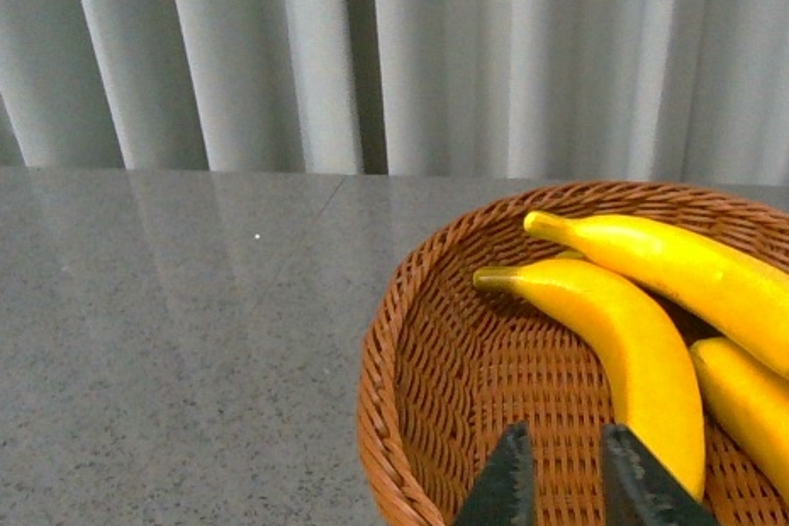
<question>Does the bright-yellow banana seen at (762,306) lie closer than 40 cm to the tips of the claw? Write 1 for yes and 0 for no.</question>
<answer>1</answer>
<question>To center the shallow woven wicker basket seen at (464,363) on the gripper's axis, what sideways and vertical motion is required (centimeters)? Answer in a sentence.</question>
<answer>The gripper should go 2.1 cm to the left and 14.1 cm down.</answer>
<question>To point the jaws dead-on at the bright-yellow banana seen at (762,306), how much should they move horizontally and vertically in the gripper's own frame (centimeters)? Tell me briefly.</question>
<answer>You'd move 10.9 cm to the right and 8.0 cm down.</answer>
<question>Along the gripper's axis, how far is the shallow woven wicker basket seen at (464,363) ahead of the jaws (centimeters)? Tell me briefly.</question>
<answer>Close to 20.9 cm.</answer>
